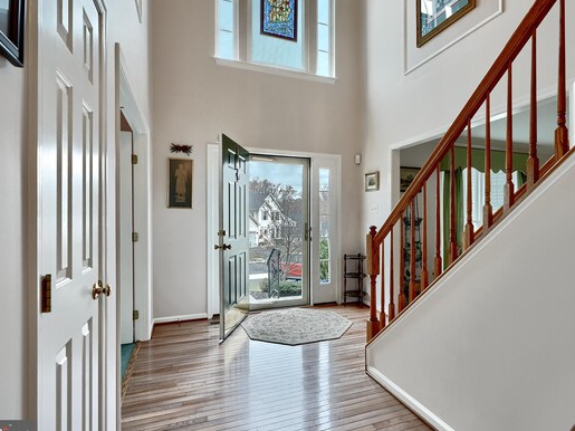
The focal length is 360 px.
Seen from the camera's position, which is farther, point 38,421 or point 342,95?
point 342,95

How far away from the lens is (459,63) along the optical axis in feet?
10.2

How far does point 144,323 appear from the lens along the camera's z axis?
11.6 ft

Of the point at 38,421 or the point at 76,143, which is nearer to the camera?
the point at 38,421

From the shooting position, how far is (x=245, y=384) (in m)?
2.62

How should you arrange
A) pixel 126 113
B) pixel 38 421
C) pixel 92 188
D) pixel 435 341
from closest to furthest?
pixel 38 421 < pixel 92 188 < pixel 435 341 < pixel 126 113

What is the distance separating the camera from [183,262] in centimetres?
411

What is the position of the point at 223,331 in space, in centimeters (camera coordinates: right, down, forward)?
(-59, 109, 346)

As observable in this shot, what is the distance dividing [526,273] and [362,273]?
11.0 feet

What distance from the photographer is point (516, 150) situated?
214 inches

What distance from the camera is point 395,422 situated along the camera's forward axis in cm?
206

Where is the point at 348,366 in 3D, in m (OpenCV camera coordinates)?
(0.49, 1.19, 2.83)

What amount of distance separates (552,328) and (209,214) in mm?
3452

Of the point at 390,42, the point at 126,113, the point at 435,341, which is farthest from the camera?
the point at 390,42

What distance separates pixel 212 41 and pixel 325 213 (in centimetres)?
251

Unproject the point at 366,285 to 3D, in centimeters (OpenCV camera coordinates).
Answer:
(106, 92, 469)

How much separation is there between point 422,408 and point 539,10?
7.00ft

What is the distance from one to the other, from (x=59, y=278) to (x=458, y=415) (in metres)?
1.90

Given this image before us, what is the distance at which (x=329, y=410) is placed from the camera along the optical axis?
87.7 inches

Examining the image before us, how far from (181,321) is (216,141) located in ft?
6.79

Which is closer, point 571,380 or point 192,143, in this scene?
point 571,380

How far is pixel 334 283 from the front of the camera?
4.84m

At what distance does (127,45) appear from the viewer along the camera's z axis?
227 centimetres
